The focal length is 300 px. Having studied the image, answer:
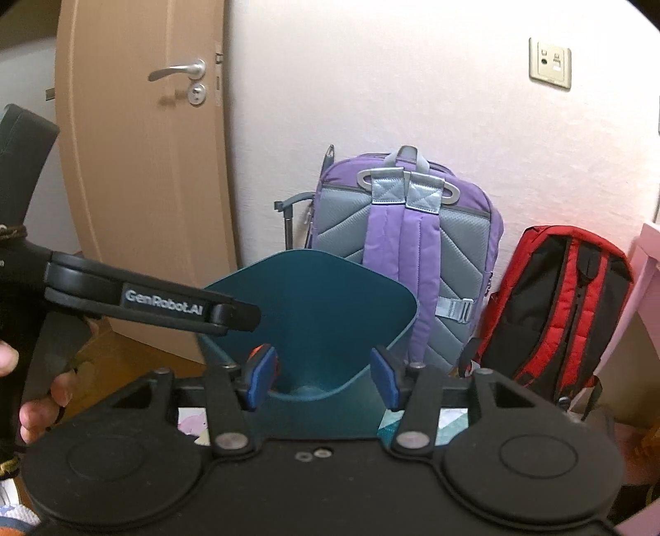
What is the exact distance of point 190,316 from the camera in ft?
0.409

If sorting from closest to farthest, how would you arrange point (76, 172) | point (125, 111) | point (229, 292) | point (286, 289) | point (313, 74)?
point (229, 292) < point (286, 289) < point (313, 74) < point (125, 111) < point (76, 172)

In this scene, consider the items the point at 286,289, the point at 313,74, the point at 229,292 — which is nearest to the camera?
the point at 229,292

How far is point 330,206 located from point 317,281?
0.405ft

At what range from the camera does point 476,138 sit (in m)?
0.465

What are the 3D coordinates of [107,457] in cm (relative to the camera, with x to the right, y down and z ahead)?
(-4.3, 3.6, 4.1)

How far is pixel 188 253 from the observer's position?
0.815m

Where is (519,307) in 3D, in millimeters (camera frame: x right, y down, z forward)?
(348, 53, 467)

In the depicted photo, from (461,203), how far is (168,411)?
0.418 metres

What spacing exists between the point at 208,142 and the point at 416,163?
0.490 metres

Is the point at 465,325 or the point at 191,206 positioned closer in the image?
the point at 465,325

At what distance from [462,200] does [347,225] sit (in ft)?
0.592

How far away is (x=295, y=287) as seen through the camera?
1.510 feet

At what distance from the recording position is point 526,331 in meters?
0.461

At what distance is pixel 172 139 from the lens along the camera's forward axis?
25.24 inches

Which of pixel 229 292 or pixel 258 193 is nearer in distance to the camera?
pixel 229 292

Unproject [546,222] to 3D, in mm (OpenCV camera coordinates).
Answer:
(416, -105, 459)

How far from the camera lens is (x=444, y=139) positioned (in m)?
0.497

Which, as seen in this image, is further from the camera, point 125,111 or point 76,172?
point 76,172

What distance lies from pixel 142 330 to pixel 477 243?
123.0cm

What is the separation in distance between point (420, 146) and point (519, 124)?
0.199 metres

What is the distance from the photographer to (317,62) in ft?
1.730

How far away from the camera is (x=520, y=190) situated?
0.463 m
